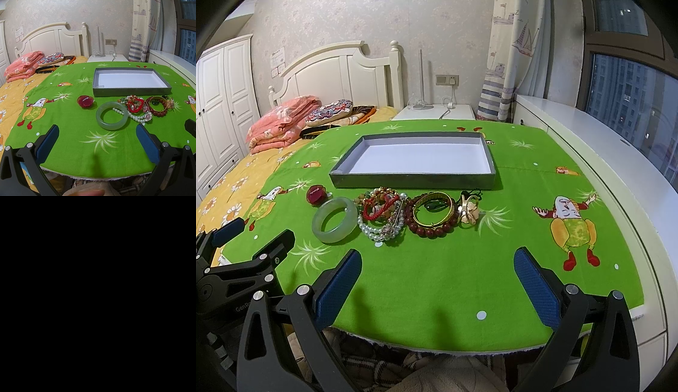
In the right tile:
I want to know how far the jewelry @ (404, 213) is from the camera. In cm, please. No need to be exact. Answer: 26cm from the camera.
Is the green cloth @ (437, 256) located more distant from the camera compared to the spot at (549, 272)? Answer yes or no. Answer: Yes
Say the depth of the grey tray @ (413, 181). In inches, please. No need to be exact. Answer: Its depth is about 12in.
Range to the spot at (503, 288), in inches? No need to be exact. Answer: 7in.
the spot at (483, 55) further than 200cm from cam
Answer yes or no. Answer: No
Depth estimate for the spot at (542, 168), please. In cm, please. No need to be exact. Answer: Its depth is about 35cm.
